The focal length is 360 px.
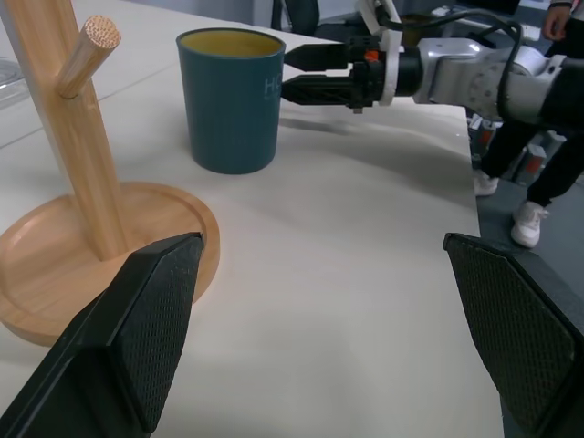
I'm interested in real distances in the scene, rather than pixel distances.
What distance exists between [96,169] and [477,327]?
19.2 cm

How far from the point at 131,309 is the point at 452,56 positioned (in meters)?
0.368

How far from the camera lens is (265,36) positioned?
29.8cm

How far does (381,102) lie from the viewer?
35.5 cm

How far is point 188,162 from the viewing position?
32.2cm

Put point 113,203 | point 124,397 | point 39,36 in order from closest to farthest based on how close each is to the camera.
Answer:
point 124,397, point 39,36, point 113,203

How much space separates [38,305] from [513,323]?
21.8 centimetres

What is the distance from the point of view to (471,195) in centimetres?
33.0

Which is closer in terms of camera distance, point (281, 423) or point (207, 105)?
point (281, 423)

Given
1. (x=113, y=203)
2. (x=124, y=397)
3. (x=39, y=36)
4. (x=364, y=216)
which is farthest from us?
(x=364, y=216)

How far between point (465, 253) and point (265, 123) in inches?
9.27

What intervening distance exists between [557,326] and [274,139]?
0.933 ft

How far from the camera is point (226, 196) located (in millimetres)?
292

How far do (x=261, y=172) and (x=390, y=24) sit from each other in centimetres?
18.2

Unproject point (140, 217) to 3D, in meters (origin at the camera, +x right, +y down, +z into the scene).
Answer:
(-0.107, -0.002, 0.253)

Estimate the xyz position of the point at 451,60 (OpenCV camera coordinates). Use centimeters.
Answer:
(14.8, -15.0, 33.3)

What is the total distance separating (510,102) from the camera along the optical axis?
31.5 cm

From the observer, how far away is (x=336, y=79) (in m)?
0.345

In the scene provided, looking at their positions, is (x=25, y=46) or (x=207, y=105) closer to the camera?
(x=25, y=46)

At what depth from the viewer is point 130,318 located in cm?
6.2

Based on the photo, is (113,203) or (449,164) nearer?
(113,203)

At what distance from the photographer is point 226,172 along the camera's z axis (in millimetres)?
313

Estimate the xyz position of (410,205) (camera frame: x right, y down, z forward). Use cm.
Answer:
(10.2, -1.3, 31.2)
